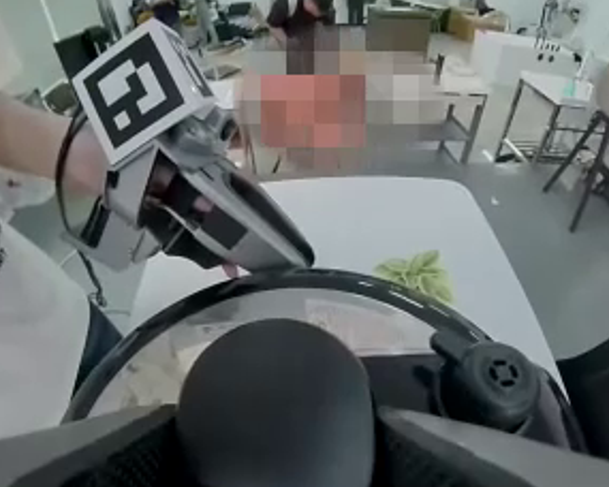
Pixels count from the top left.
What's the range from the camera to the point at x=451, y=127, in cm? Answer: The distance between the lens and the point at x=451, y=127 is 214.6 cm.
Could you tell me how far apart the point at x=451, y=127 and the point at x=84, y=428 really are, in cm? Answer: The estimated distance from the point at x=84, y=428 to the point at x=451, y=127 is 251.0 cm.
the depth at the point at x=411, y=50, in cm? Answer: The z-distance from the camera to the point at x=411, y=50 is 402.9 cm.
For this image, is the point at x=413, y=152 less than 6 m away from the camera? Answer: Yes
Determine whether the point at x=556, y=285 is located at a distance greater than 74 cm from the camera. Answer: Yes
